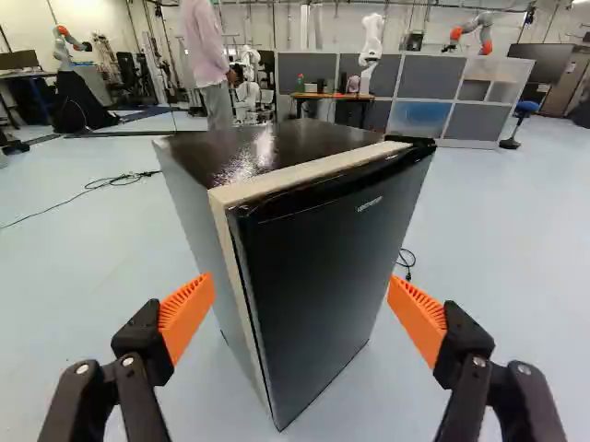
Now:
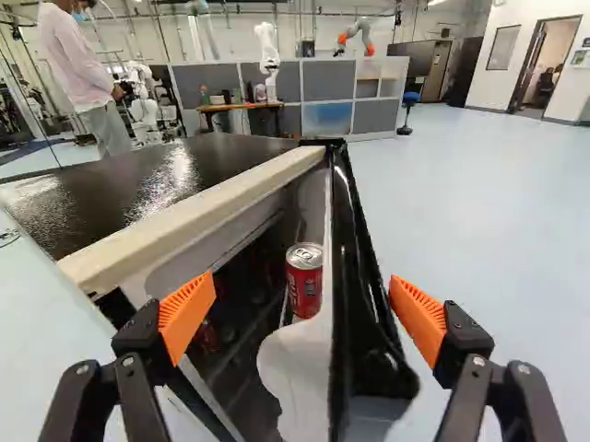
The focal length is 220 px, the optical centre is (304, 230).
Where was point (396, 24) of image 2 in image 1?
[527, 22]
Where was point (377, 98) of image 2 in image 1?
[483, 103]
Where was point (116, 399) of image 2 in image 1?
on the gripper
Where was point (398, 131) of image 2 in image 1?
[502, 143]
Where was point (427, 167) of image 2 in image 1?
[527, 190]
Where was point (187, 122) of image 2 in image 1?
[280, 106]
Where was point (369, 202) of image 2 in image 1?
[443, 214]
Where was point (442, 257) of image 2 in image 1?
[517, 294]
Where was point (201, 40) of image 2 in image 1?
[308, 28]
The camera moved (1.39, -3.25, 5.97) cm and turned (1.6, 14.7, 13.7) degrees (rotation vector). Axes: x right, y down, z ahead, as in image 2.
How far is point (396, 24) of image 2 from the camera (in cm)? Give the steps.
Same point in image 1: (527, 22)
Lens distortion: too large to triangulate
Depth by eye: about 704.6 cm
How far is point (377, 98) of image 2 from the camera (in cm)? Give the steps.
Same point in image 1: (483, 103)
Lens distortion: small
With the camera's turn undone = (483, 103) rotated by (-1.6, -14.7, -13.7) degrees = (375, 100)
Shift in x = 375 - 377 = -2 px, too small to triangulate
Depth by eye: about 360.0 cm
